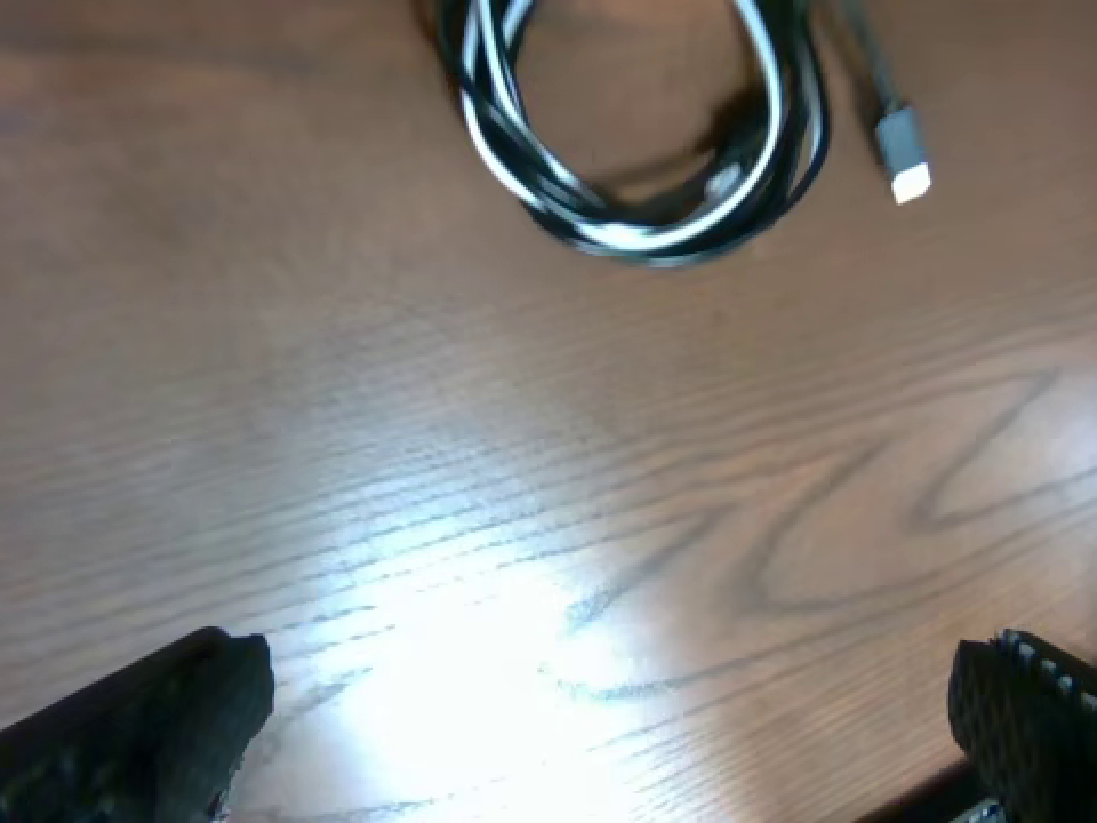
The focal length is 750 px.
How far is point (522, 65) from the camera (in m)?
0.235
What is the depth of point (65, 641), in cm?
21.7
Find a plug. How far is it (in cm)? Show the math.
Location: (897, 129)
Edges: (891, 112), (913, 196)
Apparent span = √((913 − 891)² + (196 − 112)²) = 87 px
Real span ≈ 3.6 cm
Distance = focal length × real span / apparent span = 750 × 3.6 / 87 = 31.0 cm
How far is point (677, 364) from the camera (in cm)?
28.0
